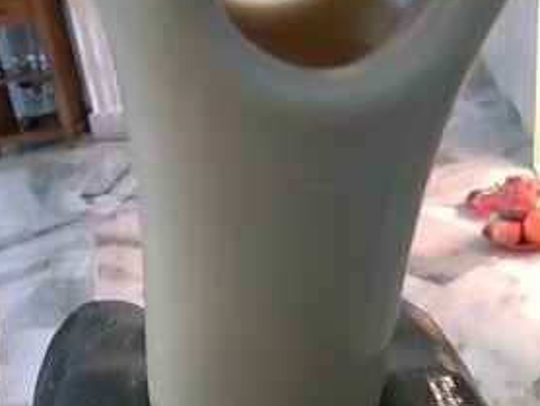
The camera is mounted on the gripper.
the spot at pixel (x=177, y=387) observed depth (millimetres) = 62
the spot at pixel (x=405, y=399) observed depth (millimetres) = 73
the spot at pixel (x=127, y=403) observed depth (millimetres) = 65
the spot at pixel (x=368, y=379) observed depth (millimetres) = 63
